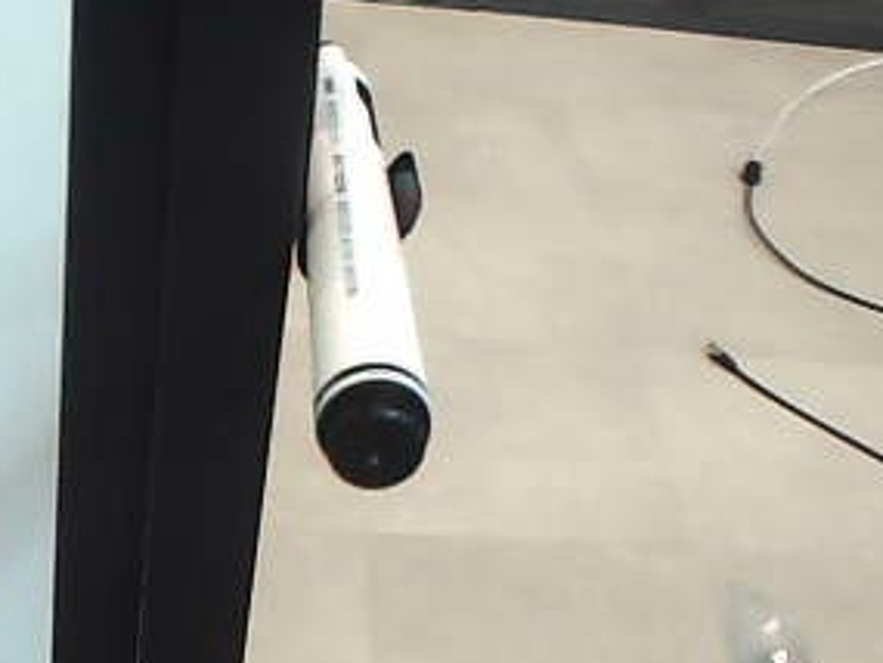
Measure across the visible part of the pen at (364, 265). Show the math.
Actual size ≈ 1.6 cm
Opposite edges: (301, 269), (404, 263)
Size in the image = sqrt((404 - 301)^2 + (269 - 263)^2) = 103 px
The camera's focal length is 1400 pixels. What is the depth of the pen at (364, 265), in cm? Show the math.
Distance from the camera = focal length * actual size / size in the image = 1400 * 1.6 / 103 = 21.7 cm
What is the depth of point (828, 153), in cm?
208.7
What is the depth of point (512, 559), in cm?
127.8
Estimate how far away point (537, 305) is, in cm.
163.7
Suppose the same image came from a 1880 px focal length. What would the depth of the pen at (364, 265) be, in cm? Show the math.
Distance from the camera = focal length * actual size / size in the image = 1880 * 1.6 / 103 = 29.2 cm
